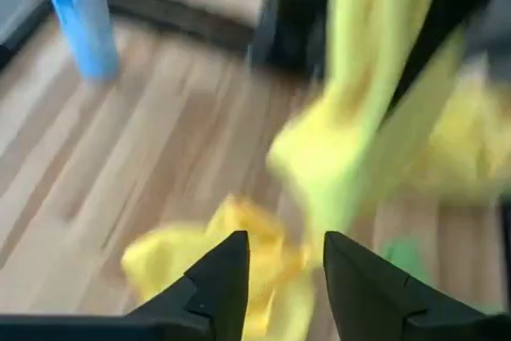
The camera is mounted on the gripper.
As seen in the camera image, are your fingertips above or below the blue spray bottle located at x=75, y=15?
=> below
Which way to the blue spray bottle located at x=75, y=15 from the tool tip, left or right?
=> left
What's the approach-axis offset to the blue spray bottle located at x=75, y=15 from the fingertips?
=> 0.346 m
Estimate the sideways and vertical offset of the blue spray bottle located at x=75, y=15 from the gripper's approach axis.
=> 0.225 m left, then 0.109 m up
